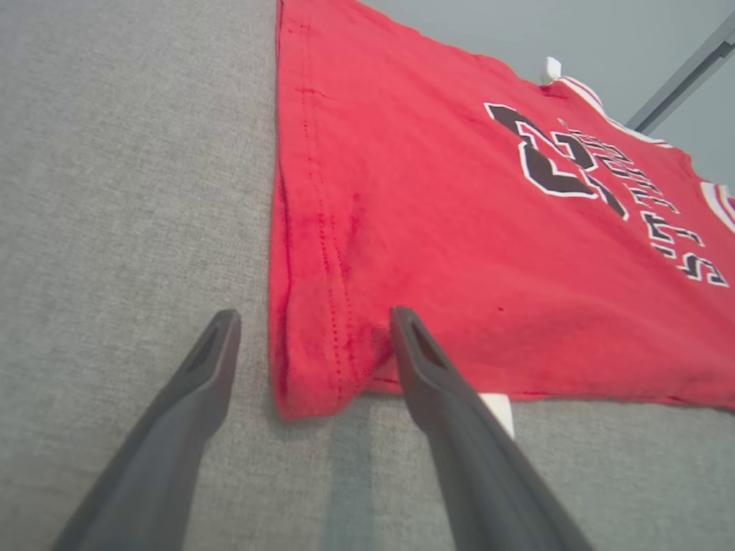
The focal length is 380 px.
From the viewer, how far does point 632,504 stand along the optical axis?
5.70 inches

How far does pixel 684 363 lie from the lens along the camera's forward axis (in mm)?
168

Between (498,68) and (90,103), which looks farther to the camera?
(498,68)

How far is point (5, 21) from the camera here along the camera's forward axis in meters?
0.137

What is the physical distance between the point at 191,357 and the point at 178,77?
0.454 ft

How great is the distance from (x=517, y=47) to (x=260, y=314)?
71.5cm

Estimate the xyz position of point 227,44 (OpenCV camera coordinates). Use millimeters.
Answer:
(-75, -125, 191)

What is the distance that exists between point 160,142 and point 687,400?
244 mm

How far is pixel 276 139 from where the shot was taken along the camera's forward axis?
0.521 ft

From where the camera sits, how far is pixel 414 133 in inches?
7.62

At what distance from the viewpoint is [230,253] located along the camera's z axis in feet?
0.397

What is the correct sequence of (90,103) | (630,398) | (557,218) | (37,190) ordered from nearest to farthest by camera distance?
(37,190), (90,103), (630,398), (557,218)

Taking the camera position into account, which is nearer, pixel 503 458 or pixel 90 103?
pixel 503 458

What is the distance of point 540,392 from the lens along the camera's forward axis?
14.3cm

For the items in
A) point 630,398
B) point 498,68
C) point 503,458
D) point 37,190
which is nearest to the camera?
point 503,458

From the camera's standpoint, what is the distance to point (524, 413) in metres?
0.139

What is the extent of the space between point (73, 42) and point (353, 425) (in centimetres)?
19.5

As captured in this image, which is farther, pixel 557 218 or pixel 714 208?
pixel 714 208

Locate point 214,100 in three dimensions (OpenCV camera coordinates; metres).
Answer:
(-0.067, -0.077, 0.157)

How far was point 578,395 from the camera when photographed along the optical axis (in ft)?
0.493

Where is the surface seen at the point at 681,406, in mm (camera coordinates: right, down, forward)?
(135, 57, 176)

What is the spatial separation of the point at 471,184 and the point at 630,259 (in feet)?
0.315

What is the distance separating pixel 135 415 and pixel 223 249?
0.055m
